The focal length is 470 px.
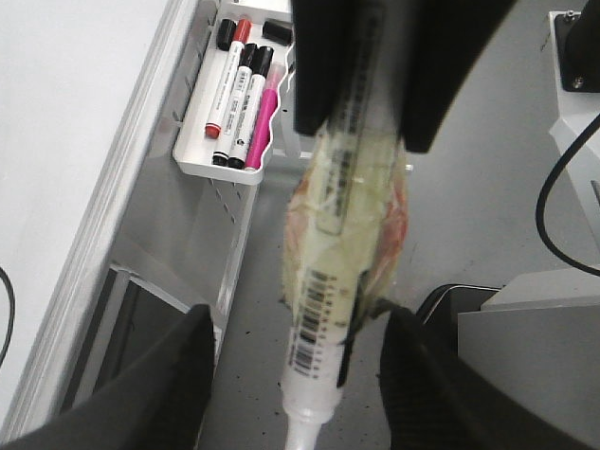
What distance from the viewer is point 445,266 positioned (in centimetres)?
106.2

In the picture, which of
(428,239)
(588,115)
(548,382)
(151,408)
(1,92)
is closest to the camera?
(151,408)

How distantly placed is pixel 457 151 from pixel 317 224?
1.156 m

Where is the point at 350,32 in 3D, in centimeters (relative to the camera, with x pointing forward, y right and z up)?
(8.1, 0.9, 3.4)

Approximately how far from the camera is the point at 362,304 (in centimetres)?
10.1

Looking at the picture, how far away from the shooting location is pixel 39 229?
23.4 centimetres

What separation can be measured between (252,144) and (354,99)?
0.362m

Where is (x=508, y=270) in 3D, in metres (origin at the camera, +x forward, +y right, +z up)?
(1.045, 0.460, -0.100)

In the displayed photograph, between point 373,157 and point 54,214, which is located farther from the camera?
point 54,214

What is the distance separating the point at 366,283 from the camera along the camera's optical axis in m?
0.101

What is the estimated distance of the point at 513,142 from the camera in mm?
1163

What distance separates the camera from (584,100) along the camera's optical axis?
371mm

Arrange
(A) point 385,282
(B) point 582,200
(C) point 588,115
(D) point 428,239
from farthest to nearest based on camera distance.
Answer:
1. (D) point 428,239
2. (B) point 582,200
3. (C) point 588,115
4. (A) point 385,282

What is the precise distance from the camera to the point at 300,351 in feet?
0.334

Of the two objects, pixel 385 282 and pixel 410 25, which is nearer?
pixel 410 25

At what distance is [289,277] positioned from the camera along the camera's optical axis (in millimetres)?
109

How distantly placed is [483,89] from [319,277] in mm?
1284

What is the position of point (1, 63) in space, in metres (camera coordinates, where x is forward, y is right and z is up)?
(0.227, -0.146, 0.079)

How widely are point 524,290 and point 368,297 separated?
0.782 meters

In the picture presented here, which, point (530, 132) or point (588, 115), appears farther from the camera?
point (530, 132)

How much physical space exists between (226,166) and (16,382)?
0.258 meters

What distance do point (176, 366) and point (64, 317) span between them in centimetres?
18.1

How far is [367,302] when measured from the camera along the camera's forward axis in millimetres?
103
